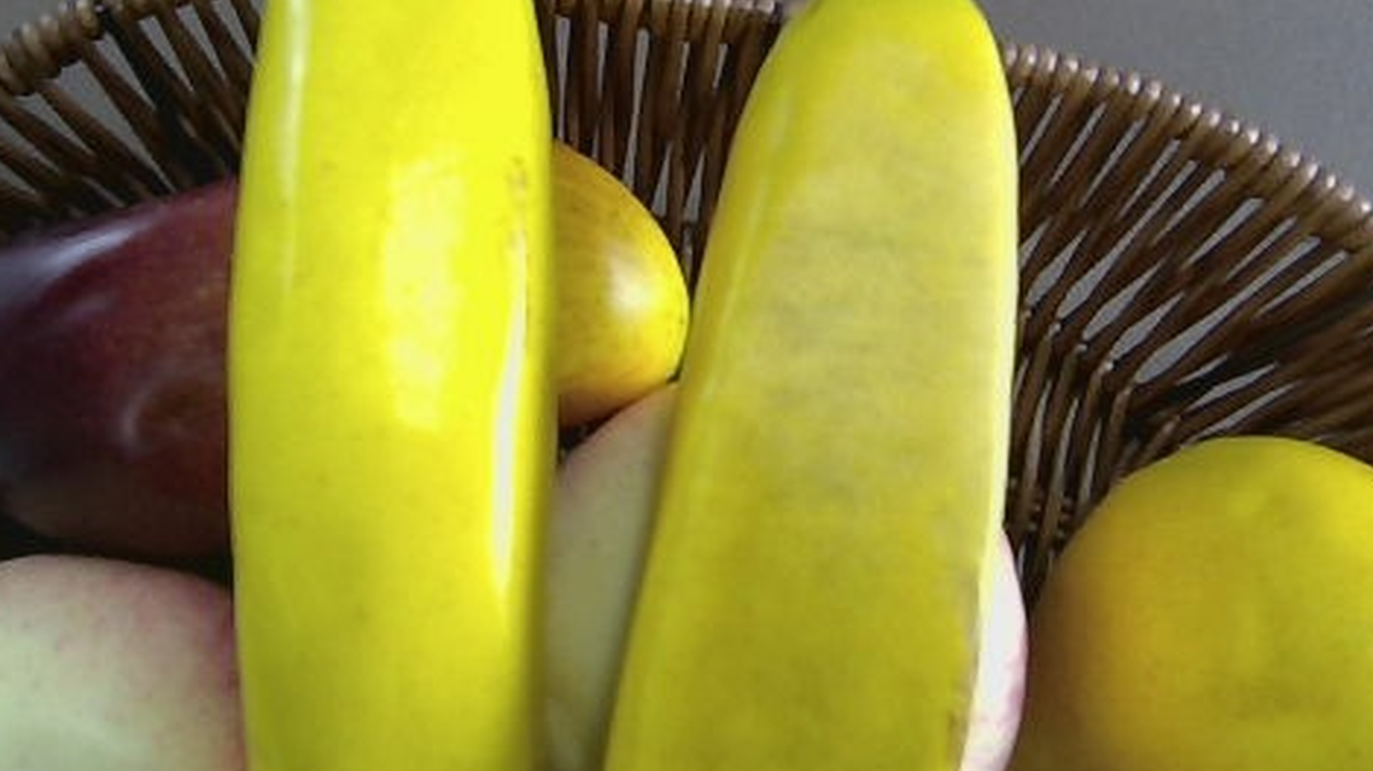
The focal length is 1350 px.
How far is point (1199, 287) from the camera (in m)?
0.227
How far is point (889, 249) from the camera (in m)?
0.156
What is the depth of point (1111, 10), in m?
0.255
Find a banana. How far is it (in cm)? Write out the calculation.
Location: (784, 754)
Endpoints: (668, 476), (993, 533)
Size in pixels = √((993 - 668)² + (533 - 476)²) = 330 px
Real size ≈ 3.7 cm
Distance = focal length × real size / size in pixels = 1350 × 3.7 / 330 = 15.1 cm
